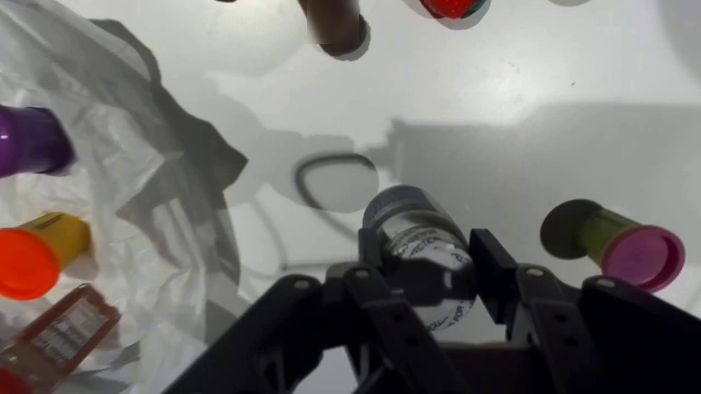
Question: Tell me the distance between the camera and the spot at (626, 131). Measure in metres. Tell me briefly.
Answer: Close to 0.291 m.

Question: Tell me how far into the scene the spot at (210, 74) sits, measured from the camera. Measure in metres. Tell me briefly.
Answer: About 0.276 m.

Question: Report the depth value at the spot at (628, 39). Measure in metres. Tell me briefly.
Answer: About 0.270 m from the camera.

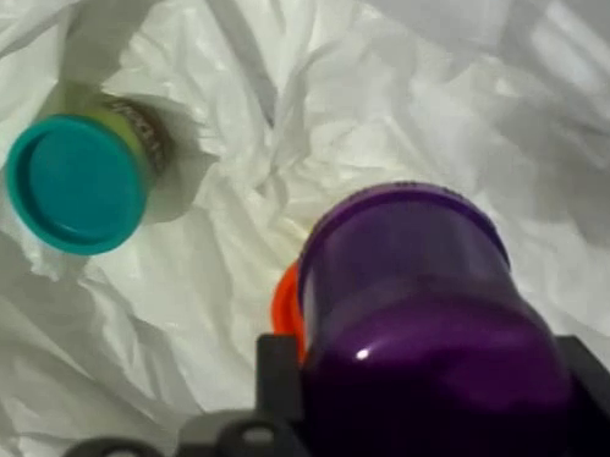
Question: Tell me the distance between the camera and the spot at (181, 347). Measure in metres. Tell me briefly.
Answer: Close to 0.377 m.

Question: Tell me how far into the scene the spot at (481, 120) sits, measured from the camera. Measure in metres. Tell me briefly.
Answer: About 0.319 m.

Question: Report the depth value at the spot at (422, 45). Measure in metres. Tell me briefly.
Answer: About 0.313 m from the camera.

